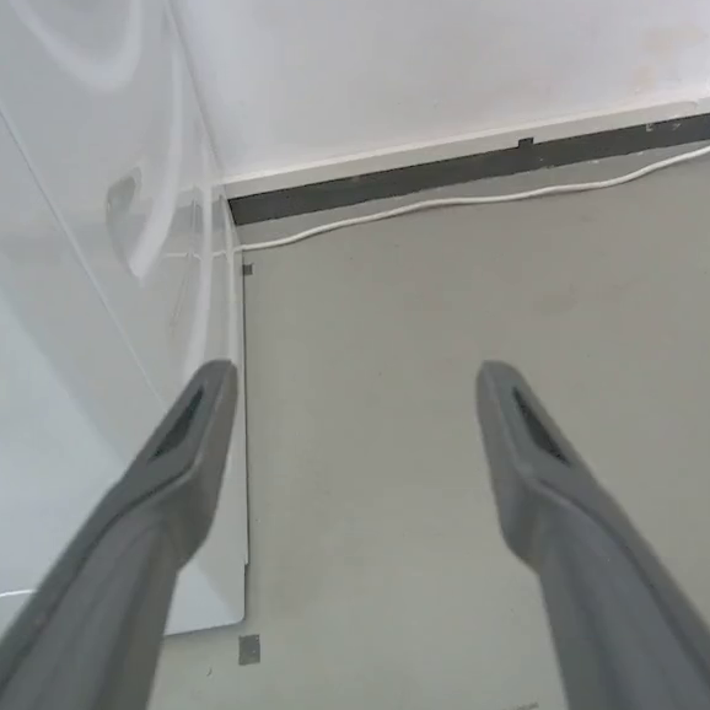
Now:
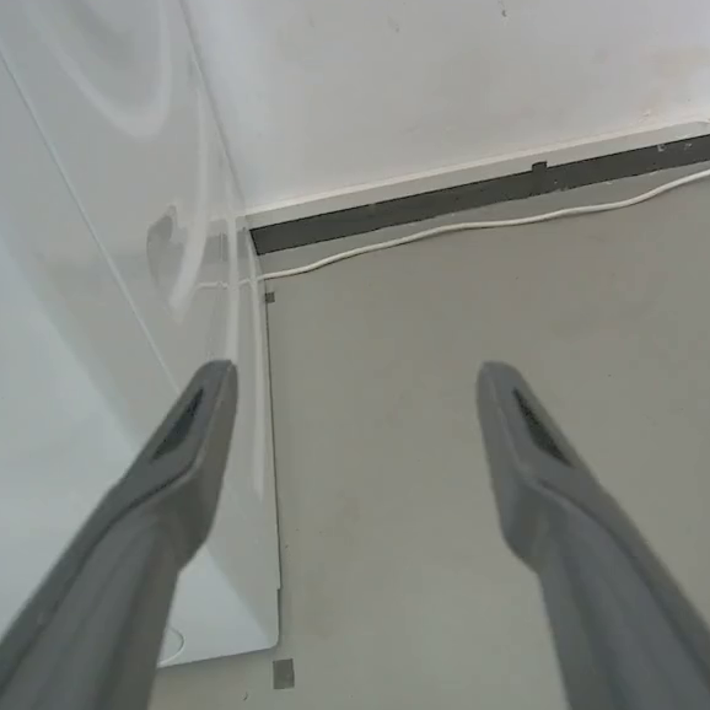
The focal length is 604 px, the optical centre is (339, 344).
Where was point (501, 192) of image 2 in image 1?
[487, 168]
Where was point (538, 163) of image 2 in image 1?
[525, 140]
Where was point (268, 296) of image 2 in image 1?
[245, 269]
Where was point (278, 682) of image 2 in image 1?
[243, 658]
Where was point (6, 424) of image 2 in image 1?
out of view
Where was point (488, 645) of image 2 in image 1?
[457, 625]
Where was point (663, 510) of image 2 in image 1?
[638, 492]
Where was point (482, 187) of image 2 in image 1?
[467, 162]
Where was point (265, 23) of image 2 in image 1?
out of view
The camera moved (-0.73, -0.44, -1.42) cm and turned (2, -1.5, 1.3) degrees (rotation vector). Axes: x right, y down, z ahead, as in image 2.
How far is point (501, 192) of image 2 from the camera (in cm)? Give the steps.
Match in image 1: (487, 168)
Lens distortion: small
Corrected for the turn = (487, 168) rotated by (-2, 1.5, -1.3) degrees = (499, 186)
Parallax in y = 186 - 192 = -6 px, too small to triangulate
Estimated depth ≈ 79.7 cm
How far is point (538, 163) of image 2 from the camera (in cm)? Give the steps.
Match in image 1: (525, 140)
Lens distortion: small
Corrected for the turn = (525, 140) rotated by (-2, 1.5, -1.3) degrees = (536, 157)
Parallax in y = 157 - 163 = -6 px, too small to triangulate
Estimated depth ≈ 77.3 cm
